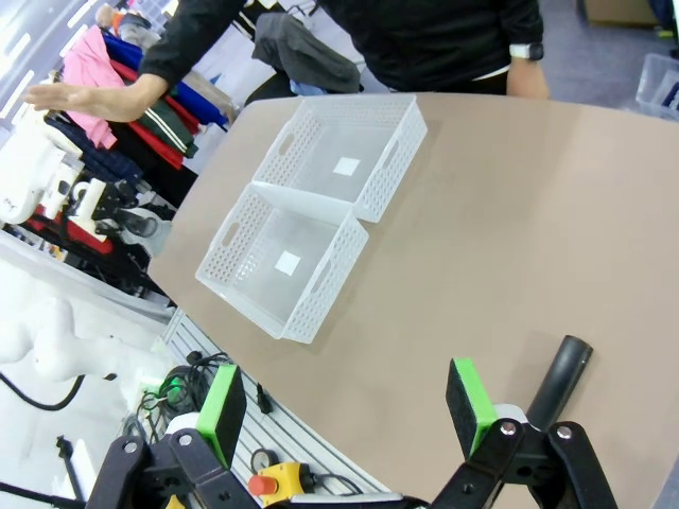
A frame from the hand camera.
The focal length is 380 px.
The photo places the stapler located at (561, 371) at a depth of 32 cm.
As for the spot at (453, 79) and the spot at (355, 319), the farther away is the spot at (453, 79).
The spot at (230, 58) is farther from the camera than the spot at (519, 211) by 409 cm.
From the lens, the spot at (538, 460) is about 9 cm away.
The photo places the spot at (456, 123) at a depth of 59 cm.
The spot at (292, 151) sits 76 cm from the camera.
